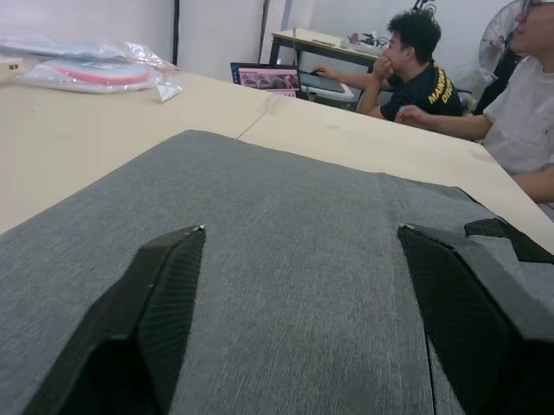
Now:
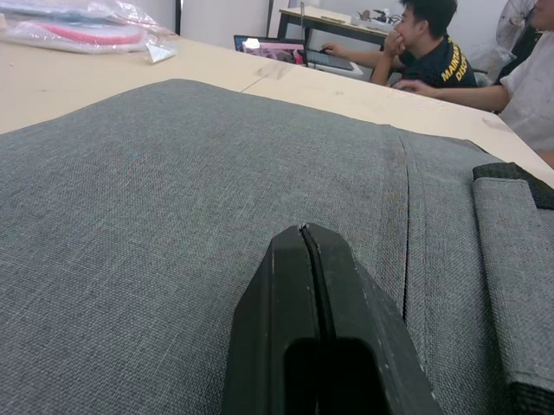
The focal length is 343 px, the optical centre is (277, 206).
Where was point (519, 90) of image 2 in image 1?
[500, 115]
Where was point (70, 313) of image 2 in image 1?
hidden
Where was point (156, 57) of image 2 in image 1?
[164, 96]
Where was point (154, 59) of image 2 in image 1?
[163, 98]
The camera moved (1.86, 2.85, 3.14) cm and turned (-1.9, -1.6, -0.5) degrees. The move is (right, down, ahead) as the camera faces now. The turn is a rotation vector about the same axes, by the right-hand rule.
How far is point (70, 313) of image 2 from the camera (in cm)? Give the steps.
Same point in image 1: hidden, so can't triangulate
Depth by eye ~ 8.5 cm
